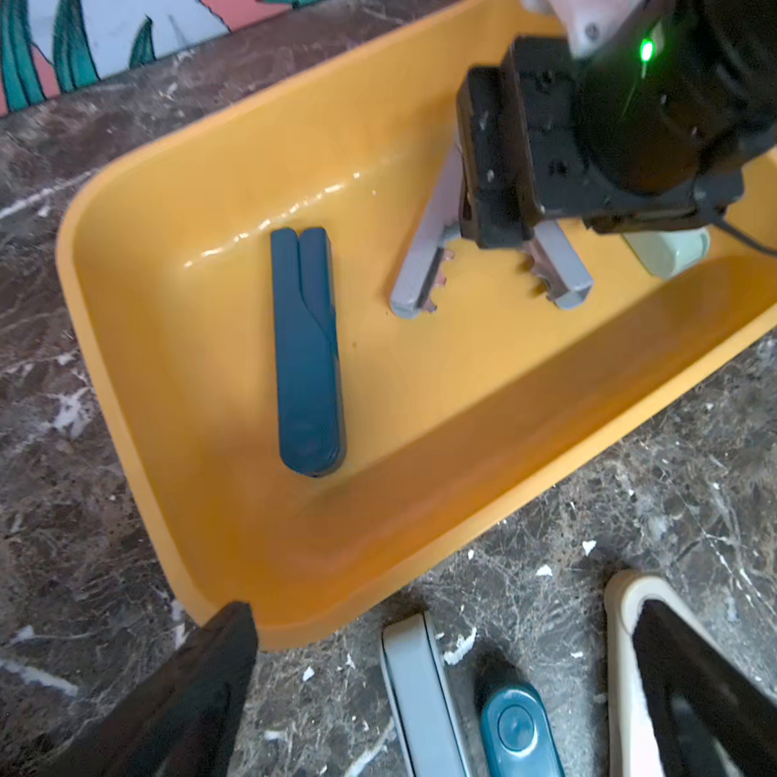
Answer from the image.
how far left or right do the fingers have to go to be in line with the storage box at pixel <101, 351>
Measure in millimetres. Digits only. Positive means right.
-155

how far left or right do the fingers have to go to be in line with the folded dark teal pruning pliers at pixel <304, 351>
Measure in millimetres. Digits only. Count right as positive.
-77

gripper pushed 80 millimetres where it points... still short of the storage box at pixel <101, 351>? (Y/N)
Y

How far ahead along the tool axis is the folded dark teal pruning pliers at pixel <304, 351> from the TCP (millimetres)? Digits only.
163

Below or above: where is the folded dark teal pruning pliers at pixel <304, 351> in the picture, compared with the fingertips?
above

